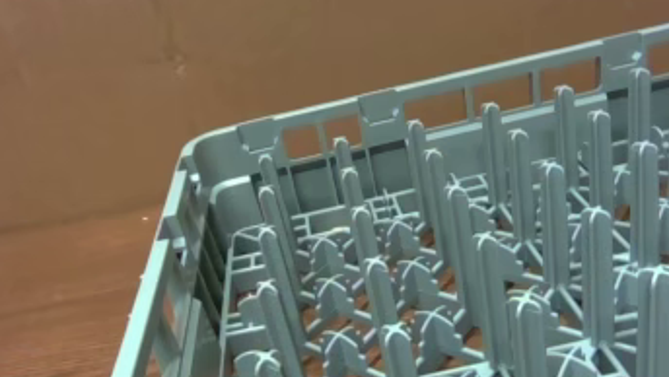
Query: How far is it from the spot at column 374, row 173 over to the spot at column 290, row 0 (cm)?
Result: 18.2
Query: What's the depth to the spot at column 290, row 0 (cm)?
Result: 56.2
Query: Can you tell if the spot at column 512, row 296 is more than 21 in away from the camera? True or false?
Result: False
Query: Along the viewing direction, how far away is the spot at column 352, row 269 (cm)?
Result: 44.0
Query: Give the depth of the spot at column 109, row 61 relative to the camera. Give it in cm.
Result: 58.1
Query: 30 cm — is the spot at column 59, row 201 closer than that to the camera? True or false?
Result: False
